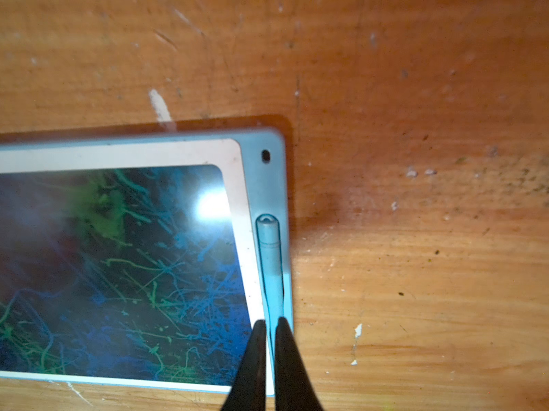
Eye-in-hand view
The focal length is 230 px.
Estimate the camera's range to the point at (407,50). 6.9 cm
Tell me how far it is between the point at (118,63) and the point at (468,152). 12.4 cm
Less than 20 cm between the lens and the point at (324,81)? yes
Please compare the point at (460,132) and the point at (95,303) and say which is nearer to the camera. the point at (460,132)
